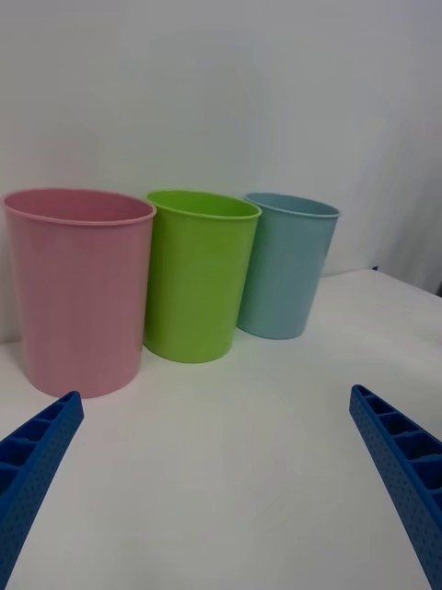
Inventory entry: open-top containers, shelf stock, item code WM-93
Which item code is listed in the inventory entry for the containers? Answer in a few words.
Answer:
Item code WM-93
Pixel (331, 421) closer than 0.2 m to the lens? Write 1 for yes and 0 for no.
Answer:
0
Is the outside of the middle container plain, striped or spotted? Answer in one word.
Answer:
Plain
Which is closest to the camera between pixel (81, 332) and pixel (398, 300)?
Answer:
pixel (81, 332)
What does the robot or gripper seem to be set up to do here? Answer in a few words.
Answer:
Possibly handling or sorting bins
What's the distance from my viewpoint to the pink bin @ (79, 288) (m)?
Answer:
0.379 m
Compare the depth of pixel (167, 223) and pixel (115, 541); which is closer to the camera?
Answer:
pixel (115, 541)
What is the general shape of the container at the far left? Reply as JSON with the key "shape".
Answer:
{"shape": "tapered cylinder"}
